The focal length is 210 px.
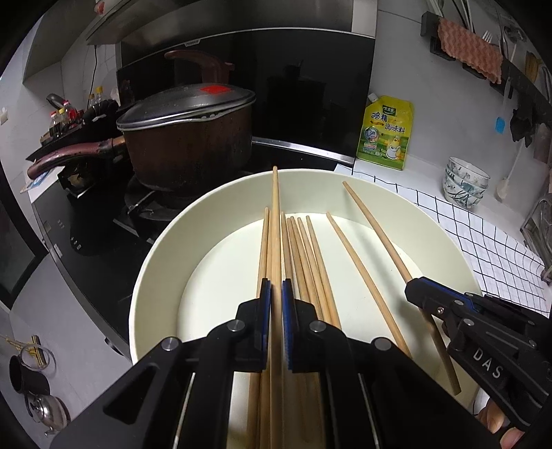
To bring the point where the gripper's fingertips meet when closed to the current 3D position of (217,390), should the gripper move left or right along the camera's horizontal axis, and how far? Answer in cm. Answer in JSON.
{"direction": "left", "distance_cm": 1.6}

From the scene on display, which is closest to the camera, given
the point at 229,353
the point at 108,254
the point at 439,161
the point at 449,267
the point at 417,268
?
the point at 229,353

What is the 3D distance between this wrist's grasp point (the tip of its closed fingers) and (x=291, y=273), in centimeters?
6.6

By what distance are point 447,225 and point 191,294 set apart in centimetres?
42.2

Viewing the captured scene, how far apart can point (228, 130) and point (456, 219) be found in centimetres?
43.2

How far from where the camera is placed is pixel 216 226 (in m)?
0.21

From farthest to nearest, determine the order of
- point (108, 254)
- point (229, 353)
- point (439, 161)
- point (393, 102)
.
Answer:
point (439, 161)
point (393, 102)
point (108, 254)
point (229, 353)

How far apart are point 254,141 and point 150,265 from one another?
1.466ft

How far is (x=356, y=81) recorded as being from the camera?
324 millimetres

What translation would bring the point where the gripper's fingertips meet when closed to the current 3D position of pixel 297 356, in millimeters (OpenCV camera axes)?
(8, 10, -64)

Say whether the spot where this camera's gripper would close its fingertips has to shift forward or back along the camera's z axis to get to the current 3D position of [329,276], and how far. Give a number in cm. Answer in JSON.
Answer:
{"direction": "forward", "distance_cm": 7.0}

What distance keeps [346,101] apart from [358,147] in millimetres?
127

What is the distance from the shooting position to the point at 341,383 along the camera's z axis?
0.05 m

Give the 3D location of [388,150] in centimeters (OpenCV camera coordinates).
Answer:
(26.9, -19.4, 42.5)

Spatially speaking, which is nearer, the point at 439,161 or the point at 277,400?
the point at 277,400

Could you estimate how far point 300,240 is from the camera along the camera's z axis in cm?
22.6

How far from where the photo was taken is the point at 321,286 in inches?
7.32

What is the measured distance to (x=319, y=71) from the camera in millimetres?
336

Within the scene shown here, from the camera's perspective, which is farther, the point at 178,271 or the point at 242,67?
the point at 242,67

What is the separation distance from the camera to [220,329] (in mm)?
76

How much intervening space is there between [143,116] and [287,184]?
0.593ft

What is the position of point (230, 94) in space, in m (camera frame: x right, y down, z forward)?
(-0.051, -0.156, 0.201)

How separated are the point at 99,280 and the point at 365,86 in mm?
558

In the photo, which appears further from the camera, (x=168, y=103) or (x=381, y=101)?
(x=381, y=101)

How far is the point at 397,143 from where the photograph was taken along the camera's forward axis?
41.0 centimetres

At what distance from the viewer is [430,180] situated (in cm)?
43.0

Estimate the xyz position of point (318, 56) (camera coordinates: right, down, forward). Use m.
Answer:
(0.087, -0.355, 0.314)
